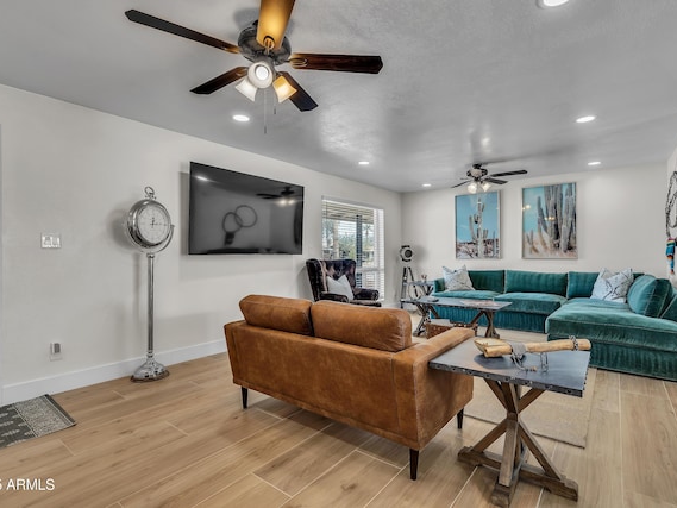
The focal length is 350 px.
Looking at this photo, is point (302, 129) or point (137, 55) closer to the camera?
point (137, 55)

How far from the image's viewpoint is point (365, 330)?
75.2 inches

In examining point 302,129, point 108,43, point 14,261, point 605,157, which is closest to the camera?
point 108,43

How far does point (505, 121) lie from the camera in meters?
3.35

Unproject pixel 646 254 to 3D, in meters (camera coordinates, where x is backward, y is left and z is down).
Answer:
(-4.94, -4.46, 0.00)

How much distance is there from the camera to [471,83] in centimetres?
261

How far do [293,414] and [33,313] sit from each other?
89.4 inches

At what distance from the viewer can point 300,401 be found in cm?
227

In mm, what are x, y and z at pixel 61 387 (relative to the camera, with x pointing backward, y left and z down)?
(-3028, 2320, 1118)

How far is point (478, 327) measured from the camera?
539 centimetres

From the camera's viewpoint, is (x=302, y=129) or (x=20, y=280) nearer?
(x=20, y=280)

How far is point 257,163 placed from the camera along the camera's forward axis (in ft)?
15.1

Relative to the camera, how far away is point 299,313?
2.25m

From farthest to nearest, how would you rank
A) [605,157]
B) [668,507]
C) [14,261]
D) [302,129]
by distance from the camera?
[605,157], [302,129], [14,261], [668,507]

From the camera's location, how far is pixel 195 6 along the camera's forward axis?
1.84 metres

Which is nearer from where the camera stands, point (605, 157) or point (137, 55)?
point (137, 55)

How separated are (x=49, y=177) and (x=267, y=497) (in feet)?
9.94

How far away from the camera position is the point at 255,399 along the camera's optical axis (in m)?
2.84

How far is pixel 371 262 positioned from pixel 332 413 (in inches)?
190

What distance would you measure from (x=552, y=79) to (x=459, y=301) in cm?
279

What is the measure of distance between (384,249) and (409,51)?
16.4 feet

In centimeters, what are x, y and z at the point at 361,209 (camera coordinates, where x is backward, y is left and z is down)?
(-656, -43, -82)

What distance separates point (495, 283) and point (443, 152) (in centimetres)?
277
